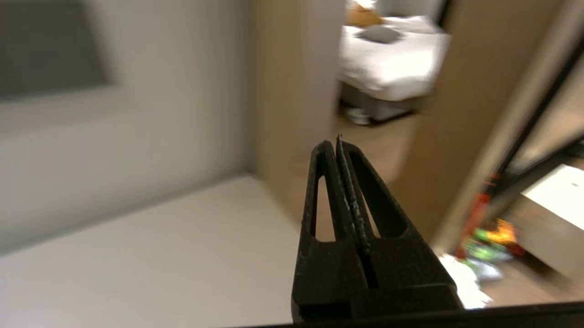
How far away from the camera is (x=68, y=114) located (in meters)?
0.408

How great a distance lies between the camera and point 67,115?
407mm

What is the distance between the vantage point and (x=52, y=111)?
392 millimetres

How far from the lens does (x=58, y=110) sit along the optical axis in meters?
0.397

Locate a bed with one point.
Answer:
(392, 59)

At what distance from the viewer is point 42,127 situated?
1.299 ft

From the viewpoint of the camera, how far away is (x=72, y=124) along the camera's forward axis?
1.361 ft

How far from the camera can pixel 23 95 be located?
376 mm
